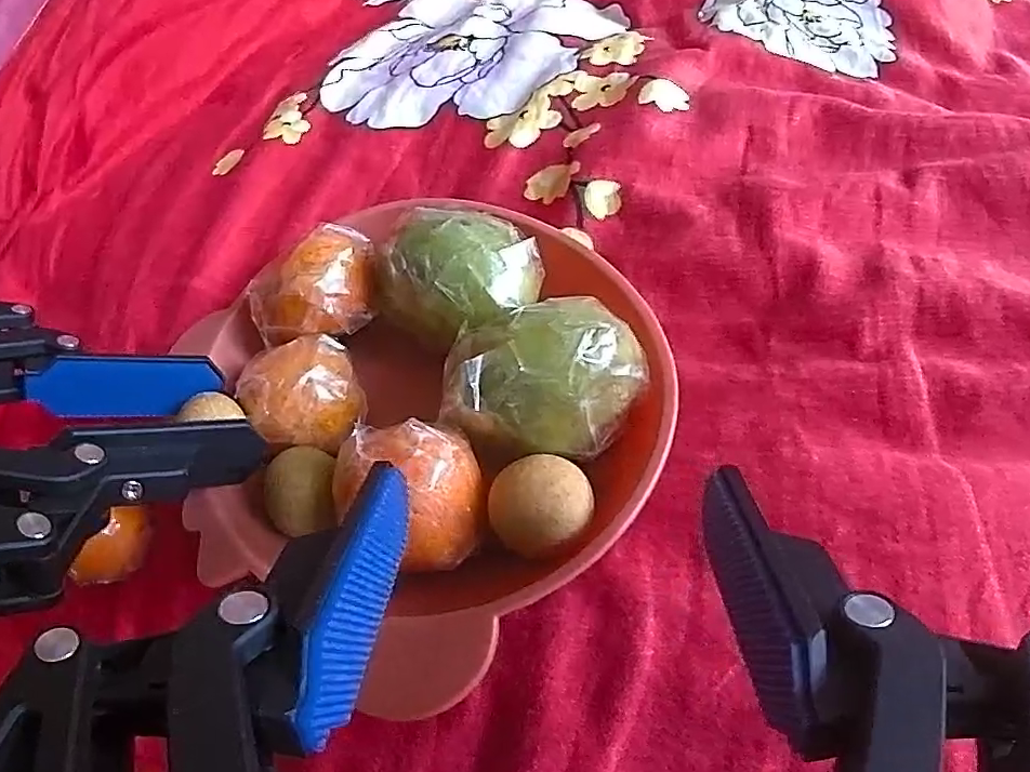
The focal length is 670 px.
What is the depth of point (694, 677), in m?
0.126
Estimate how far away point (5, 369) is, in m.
0.138
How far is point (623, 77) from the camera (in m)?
0.271
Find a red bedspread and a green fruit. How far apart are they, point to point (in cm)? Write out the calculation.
Red bedspread: pixel (1008, 322), depth ≈ 16.4 cm
Green fruit: pixel (552, 376), depth ≈ 15.8 cm
Difference across the image ≈ 13.6 cm
Depth difference = 16.4 − 15.8 = 0.6 cm
Total distance = √(difference across the image² + depth difference²) = √(13.6² + 0.6²) = 13.6 cm
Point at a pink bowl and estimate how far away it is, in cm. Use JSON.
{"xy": [444, 621], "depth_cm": 13.3}
